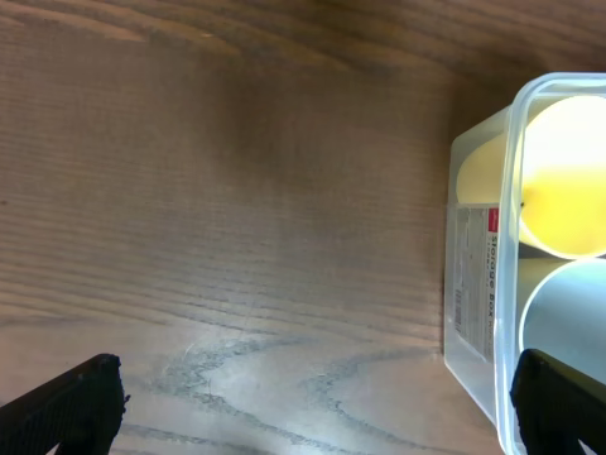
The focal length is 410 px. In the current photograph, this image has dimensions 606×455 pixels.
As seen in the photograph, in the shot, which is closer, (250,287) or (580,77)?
(580,77)

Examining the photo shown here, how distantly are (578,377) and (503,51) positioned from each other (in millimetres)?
264

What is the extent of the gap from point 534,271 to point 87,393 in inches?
7.84

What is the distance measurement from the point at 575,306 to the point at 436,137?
139mm

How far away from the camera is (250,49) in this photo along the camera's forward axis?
26.6 cm

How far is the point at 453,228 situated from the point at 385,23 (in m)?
0.142

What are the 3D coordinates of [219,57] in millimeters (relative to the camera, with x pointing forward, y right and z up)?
(264, -54, 109)

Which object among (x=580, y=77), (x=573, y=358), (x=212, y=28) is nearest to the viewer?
(x=580, y=77)

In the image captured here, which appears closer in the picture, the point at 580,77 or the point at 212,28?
the point at 580,77

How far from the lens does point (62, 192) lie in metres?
0.261

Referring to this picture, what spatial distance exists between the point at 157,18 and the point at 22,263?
6.99 inches

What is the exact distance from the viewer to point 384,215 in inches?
10.91

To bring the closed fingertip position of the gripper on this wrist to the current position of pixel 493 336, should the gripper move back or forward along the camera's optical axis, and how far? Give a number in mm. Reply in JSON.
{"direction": "forward", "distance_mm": 94}

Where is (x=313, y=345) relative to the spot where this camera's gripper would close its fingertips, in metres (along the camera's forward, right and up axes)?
(0.183, 0.007, -0.046)

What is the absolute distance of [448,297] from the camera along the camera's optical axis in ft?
0.906

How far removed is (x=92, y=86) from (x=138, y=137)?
0.137ft

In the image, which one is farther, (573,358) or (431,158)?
(431,158)

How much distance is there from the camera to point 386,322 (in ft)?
0.922

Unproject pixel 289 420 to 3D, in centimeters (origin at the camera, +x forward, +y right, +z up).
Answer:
(27.9, -0.9, -13.2)

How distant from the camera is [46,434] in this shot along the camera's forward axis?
7.0 centimetres

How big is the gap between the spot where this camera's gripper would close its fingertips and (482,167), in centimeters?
16.8

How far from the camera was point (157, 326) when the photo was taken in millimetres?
270

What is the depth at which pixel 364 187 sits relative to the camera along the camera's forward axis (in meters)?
0.275

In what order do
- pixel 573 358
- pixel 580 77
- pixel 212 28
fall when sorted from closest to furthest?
pixel 580 77 < pixel 573 358 < pixel 212 28

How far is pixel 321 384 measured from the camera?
28.0 cm

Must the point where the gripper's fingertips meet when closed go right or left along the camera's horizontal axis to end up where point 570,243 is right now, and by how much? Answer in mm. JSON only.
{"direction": "right", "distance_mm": 134}

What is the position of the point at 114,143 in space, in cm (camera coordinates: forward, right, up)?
(26.2, -12.0, 5.3)
